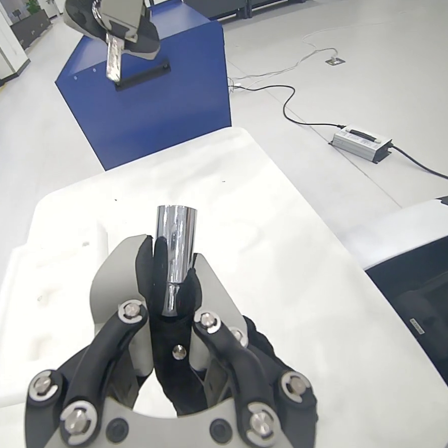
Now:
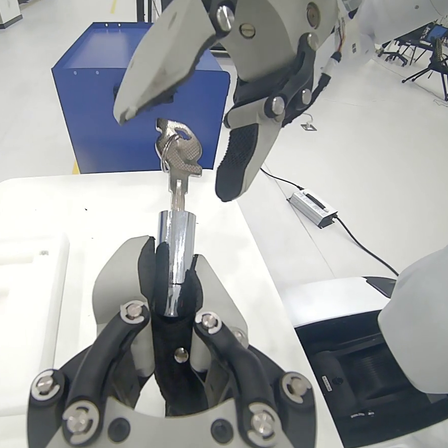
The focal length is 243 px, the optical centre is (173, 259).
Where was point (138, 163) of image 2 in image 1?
[158, 144]
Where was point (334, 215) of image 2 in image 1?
[389, 145]
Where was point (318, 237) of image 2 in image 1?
[375, 172]
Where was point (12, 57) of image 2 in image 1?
[31, 99]
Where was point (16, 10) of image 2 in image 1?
[23, 55]
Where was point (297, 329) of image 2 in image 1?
[369, 271]
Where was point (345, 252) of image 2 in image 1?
[412, 182]
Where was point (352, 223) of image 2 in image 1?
[413, 148]
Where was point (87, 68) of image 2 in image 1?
[84, 69]
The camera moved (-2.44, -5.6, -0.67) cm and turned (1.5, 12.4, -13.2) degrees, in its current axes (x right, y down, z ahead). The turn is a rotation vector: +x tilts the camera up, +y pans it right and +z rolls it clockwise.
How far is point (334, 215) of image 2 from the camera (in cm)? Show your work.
Match in image 1: (389, 145)
Lens distortion: too large to triangulate
Depth ≈ 142.0 cm
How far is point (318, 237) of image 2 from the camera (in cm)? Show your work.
Match in image 1: (375, 172)
Lens distortion: too large to triangulate
Depth ≈ 137.7 cm
